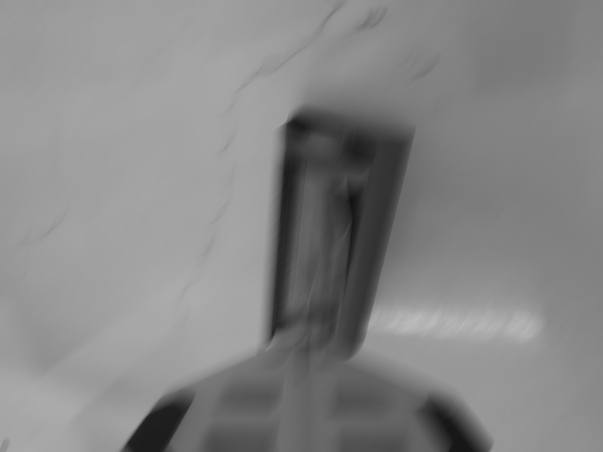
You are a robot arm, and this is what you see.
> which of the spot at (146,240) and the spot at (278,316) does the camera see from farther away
the spot at (146,240)
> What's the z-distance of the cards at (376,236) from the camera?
13.7 centimetres
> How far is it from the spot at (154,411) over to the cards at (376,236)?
9.7 centimetres
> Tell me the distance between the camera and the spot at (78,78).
18.8 centimetres
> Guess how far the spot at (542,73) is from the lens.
10.6 centimetres
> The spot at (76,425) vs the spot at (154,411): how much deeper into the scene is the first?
34.4 centimetres
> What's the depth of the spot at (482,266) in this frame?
13.6 centimetres
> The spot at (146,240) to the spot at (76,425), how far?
32.4 centimetres
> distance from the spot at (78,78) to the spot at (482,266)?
20.9 centimetres
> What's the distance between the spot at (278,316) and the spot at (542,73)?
13.5 centimetres
